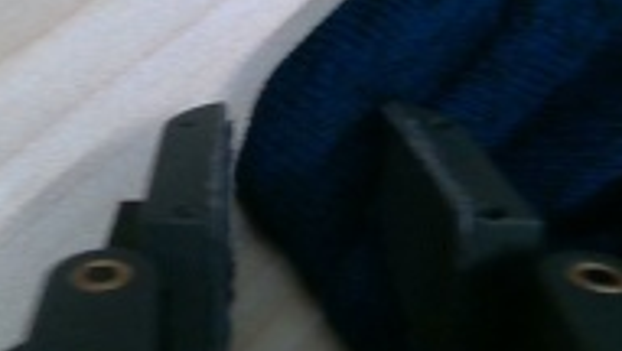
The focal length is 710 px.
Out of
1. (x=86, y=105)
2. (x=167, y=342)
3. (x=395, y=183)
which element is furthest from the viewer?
(x=86, y=105)

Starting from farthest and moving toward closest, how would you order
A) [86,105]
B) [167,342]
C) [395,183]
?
[86,105] > [395,183] > [167,342]

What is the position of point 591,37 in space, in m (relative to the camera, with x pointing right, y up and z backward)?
(0.041, 0.021, -0.107)

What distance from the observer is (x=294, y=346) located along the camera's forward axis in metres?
0.109

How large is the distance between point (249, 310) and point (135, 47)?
0.048m

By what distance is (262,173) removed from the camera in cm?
9.6

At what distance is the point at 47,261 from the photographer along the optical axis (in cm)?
10.6

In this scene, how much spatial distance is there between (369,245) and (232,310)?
2.7 centimetres

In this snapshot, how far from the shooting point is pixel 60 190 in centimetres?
10.9

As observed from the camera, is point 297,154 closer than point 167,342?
No

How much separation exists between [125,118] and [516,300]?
0.068 m

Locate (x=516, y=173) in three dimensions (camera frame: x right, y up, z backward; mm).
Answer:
(28, 0, -100)

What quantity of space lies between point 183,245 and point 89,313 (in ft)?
0.043

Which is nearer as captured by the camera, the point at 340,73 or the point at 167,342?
the point at 167,342

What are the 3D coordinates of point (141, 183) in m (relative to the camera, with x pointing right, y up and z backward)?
(-0.027, -0.001, -0.112)

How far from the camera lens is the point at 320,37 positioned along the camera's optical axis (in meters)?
0.100

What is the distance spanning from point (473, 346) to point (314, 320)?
0.113 ft

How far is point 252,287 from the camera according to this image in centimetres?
11.0

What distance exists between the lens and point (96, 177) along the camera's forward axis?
11.1 centimetres

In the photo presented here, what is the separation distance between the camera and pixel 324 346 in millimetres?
109

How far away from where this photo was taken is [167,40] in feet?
0.395
